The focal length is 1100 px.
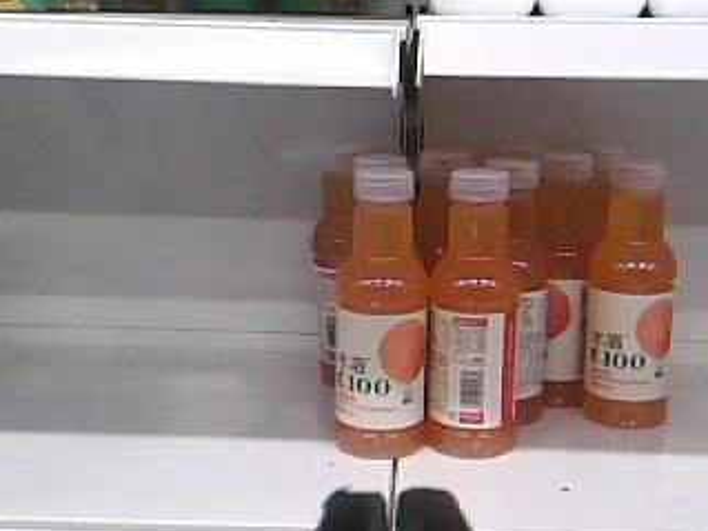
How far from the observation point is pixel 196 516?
668mm

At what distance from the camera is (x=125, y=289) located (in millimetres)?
979

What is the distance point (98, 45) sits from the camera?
0.578 m

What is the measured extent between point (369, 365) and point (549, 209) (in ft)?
0.643

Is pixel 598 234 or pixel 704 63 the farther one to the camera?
pixel 598 234

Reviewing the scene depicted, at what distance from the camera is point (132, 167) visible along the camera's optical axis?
3.139 feet

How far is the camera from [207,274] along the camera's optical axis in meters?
0.972

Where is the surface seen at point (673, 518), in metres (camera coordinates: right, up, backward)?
(0.196, -0.156, -0.665)

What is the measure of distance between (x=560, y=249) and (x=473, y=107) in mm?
166

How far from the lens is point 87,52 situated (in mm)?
579

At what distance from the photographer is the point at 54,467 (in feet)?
2.417

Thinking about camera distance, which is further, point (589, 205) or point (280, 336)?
point (280, 336)

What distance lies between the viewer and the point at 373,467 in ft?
2.411

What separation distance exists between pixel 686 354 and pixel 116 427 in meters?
0.489

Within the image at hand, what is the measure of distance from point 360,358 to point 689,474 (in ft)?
0.768

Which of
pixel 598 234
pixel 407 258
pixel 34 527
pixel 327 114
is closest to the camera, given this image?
pixel 34 527

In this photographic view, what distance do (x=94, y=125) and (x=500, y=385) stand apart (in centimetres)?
43.4

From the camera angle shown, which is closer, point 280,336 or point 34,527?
point 34,527

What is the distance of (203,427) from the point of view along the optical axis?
80.3cm

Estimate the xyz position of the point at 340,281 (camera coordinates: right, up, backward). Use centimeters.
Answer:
(-1.0, -1.1, -74.9)

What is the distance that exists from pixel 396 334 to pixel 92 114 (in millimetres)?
378

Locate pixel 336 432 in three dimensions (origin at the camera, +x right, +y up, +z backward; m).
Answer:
(-0.013, -0.122, -0.793)

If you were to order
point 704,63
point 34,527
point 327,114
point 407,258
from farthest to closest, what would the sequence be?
point 327,114
point 407,258
point 34,527
point 704,63
